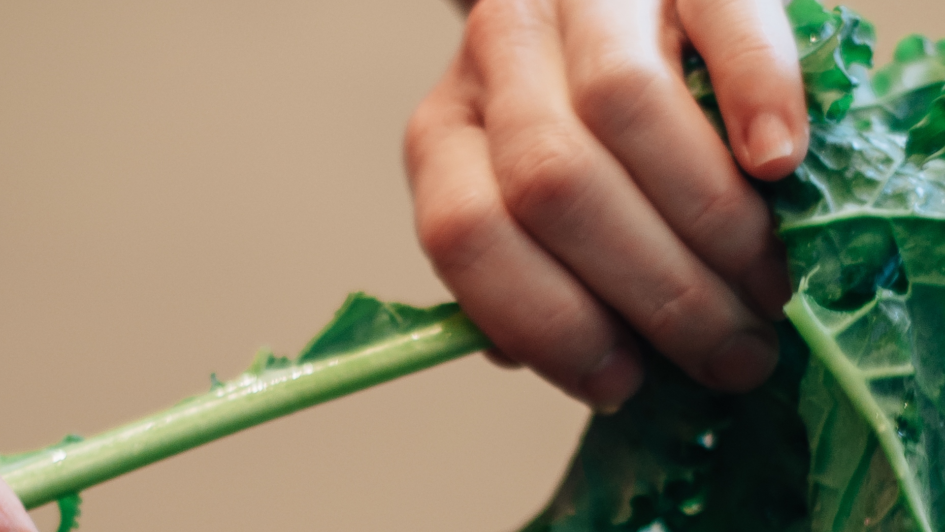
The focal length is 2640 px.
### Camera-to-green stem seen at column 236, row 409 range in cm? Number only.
49.4

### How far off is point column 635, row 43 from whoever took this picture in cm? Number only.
47.7

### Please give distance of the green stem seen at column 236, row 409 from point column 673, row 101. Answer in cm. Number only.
9.9

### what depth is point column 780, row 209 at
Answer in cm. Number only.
47.8

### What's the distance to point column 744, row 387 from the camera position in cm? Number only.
49.7

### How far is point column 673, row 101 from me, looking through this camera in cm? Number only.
47.0

